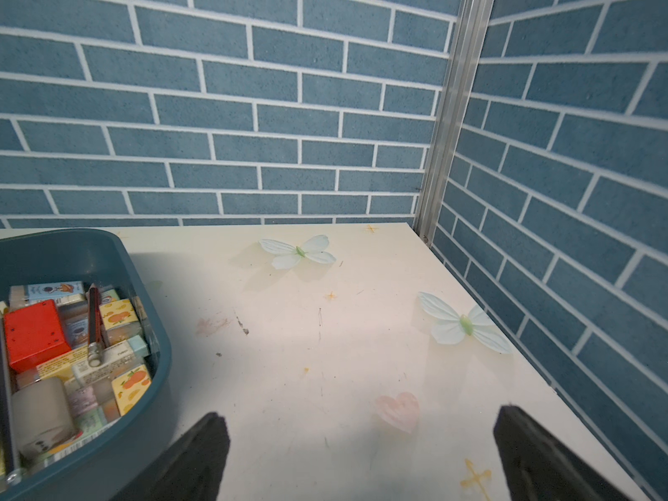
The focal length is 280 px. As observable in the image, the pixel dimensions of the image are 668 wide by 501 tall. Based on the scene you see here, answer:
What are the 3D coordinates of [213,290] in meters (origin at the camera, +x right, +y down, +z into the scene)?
(-0.137, 0.044, 0.335)

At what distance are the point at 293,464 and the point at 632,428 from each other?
29.9 cm

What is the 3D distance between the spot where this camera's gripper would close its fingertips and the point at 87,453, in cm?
12.9

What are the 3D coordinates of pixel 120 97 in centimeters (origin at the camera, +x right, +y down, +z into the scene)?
(-27.8, -18.6, 39.9)

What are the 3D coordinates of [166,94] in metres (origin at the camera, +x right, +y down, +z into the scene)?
(-0.223, -0.194, 0.404)

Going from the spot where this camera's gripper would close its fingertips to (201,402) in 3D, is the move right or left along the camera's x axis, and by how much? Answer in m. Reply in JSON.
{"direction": "left", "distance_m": 0.109}

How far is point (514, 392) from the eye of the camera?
242mm

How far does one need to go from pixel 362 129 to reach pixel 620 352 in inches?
15.89

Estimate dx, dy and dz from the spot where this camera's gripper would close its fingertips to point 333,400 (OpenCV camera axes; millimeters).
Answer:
(-7, 62, 136)

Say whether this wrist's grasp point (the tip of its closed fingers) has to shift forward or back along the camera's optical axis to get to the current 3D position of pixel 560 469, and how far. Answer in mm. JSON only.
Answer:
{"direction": "back", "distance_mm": 32}

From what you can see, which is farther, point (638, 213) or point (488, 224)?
point (488, 224)

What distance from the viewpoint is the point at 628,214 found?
236 millimetres

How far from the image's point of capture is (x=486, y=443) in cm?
20.5

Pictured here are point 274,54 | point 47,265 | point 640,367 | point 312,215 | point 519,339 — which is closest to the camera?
point 640,367

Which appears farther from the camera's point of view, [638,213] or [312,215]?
[312,215]

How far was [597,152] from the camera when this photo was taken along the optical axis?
0.861ft

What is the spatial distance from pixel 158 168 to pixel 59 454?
36.5 centimetres

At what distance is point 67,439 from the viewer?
0.179 m

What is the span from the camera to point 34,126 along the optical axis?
1.314ft

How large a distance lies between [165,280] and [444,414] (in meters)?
0.328

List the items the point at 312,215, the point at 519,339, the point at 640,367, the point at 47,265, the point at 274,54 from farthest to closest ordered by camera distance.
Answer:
the point at 312,215
the point at 274,54
the point at 519,339
the point at 47,265
the point at 640,367

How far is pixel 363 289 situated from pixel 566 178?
0.259 m

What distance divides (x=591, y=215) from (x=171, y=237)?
52.8 centimetres

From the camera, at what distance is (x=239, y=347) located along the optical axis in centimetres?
26.8

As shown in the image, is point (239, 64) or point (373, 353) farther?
point (239, 64)

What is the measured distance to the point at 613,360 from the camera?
9.67 inches

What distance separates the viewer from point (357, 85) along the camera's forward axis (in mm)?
419
